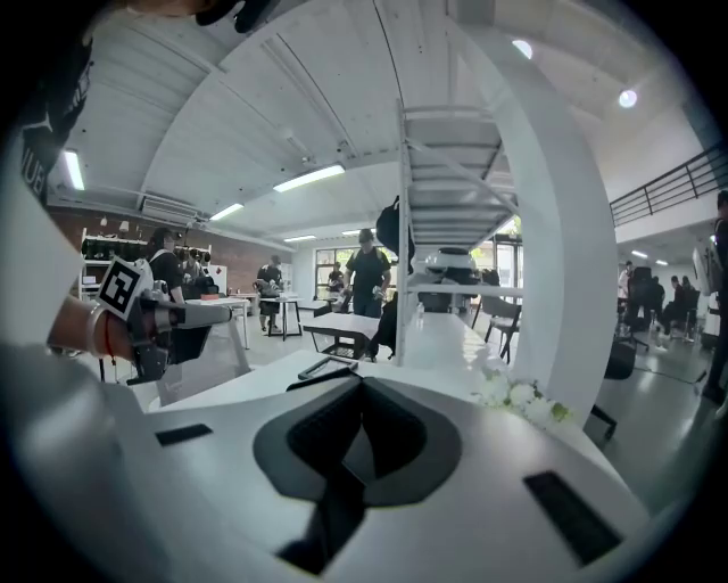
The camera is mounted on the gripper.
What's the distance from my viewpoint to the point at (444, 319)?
205.4 centimeters or so.
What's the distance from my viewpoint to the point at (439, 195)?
69.2 centimeters or so.
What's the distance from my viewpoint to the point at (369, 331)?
143.5 centimeters or so.
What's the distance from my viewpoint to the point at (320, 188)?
303.2 centimeters or so.
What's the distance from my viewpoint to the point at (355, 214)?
426.2 centimeters or so.
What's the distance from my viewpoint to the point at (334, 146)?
194.2 centimeters or so.
